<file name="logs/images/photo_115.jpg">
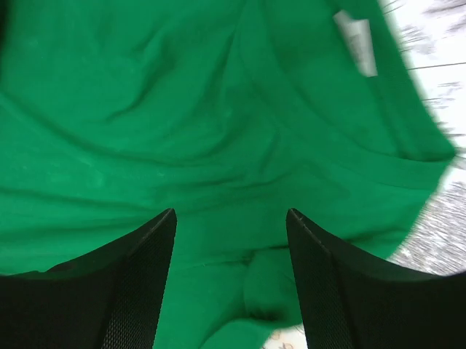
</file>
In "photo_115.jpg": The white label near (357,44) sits 5.2 inches from the gripper's fingertips.
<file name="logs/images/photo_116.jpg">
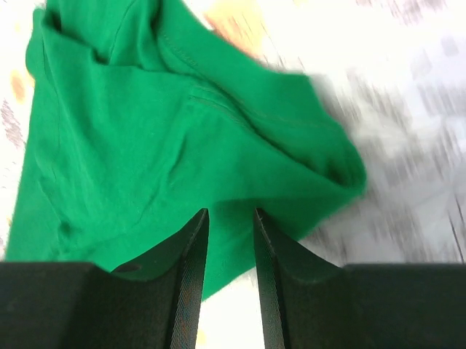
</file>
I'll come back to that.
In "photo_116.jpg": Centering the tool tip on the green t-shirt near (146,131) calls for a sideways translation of 2.1 inches to the left.
